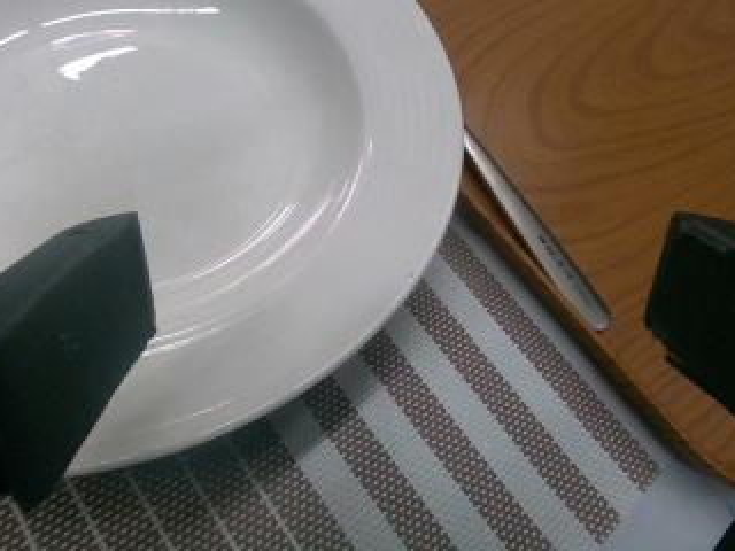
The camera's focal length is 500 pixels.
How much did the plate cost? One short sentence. I can't tell the plate's price from a photo.
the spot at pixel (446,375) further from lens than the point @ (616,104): no
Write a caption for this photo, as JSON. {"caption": "A shiny white plate on a striped placemat, with a metal utensil handle beside it"}
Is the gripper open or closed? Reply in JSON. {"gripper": "open"}
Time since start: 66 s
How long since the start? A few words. 66 seconds
